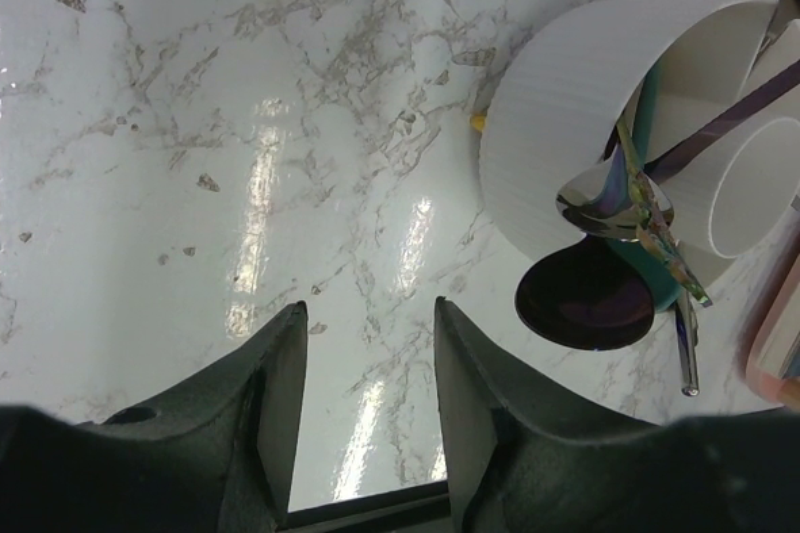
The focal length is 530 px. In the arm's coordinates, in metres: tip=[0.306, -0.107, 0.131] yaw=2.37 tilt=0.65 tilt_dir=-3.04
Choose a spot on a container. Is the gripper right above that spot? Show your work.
Container: pixel (570, 135)
Where the gripper would land: (256, 196)
Gap right in the image ~ 0.111 m
Gap up in the image ~ 0.032 m
Image right, in the arm's axes = (cos(yaw), sin(yaw)) = (cos(2.37), sin(2.37)) = (-0.717, 0.697)
Image up, in the arm's axes = (-sin(yaw), cos(yaw)) = (-0.697, -0.717)
Move = gap right * image right + gap up * image up = 0.111 * (-0.717, 0.697) + 0.032 * (-0.697, -0.717) = (-0.102, 0.054) m
Target = tip + move = (0.306, -0.107) + (-0.102, 0.054) = (0.204, -0.053) m
Length of the move = sqrt((-0.102)**2 + 0.054**2) = 0.115 m
Lined up (within 0.02 m)? 0.115 >= 0.02, so no
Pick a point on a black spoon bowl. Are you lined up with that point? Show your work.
Black spoon bowl: pixel (585, 302)
Where the gripper would land: (256, 196)
Gap right in the image ~ 0.059 m
Gap up in the image ~ -0.001 m
Image right, in the arm's axes = (cos(yaw), sin(yaw)) = (cos(2.37), sin(2.37)) = (-0.717, 0.697)
Image up, in the arm's axes = (-sin(yaw), cos(yaw)) = (-0.697, -0.717)
Move = gap right * image right + gap up * image up = 0.059 * (-0.717, 0.697) + (-0.001) * (-0.697, -0.717) = (-0.042, 0.042) m
Target = tip + move = (0.306, -0.107) + (-0.042, 0.042) = (0.264, -0.065) m
Length of the move = sqrt((-0.042)**2 + 0.042**2) = 0.059 m
Lined up (within 0.02 m)? 0.059 >= 0.02, so no
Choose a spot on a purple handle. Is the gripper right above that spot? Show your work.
Purple handle: pixel (732, 122)
Where the gripper would land: (256, 196)
Gap right in the image ~ 0.133 m
Gap up in the image ~ 0.044 m
Image right, in the arm's axes = (cos(yaw), sin(yaw)) = (cos(2.37), sin(2.37)) = (-0.717, 0.697)
Image up, in the arm's axes = (-sin(yaw), cos(yaw)) = (-0.697, -0.717)
Move = gap right * image right + gap up * image up = 0.133 * (-0.717, 0.697) + 0.044 * (-0.697, -0.717) = (-0.126, 0.061) m
Target = tip + move = (0.306, -0.107) + (-0.126, 0.061) = (0.180, -0.046) m
Length of the move = sqrt((-0.126)**2 + 0.061**2) = 0.140 m
Lined up (within 0.02 m)? 0.140 >= 0.02, so no
